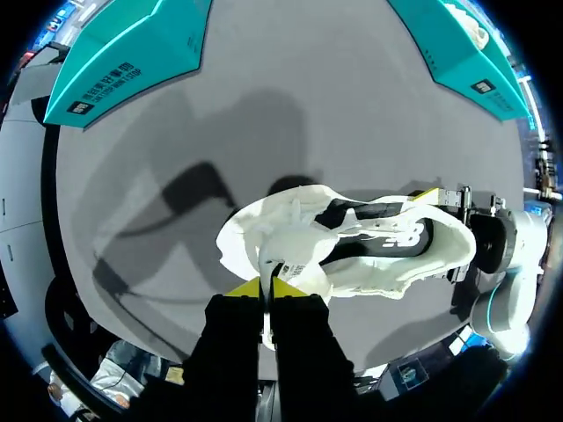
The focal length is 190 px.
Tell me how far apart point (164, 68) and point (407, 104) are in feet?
1.221

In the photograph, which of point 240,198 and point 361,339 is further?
point 361,339

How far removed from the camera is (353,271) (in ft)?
0.625

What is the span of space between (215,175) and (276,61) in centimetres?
18.8

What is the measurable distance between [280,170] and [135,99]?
30.1 cm

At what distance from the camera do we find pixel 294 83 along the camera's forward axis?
208mm

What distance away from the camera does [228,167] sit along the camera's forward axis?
0.230m

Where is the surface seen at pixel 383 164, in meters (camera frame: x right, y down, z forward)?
(0.146, -0.061, 0.215)

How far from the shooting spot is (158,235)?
25.3cm

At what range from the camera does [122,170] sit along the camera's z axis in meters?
0.243

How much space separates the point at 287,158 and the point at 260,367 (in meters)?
0.397

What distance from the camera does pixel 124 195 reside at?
0.249 m

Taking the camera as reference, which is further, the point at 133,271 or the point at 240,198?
the point at 133,271

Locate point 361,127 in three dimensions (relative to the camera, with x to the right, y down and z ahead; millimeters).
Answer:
(115, -109, 210)

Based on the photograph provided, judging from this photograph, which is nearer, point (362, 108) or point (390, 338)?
point (362, 108)

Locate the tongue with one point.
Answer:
(284,253)

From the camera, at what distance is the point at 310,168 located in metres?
0.223

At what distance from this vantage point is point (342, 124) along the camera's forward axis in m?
0.212
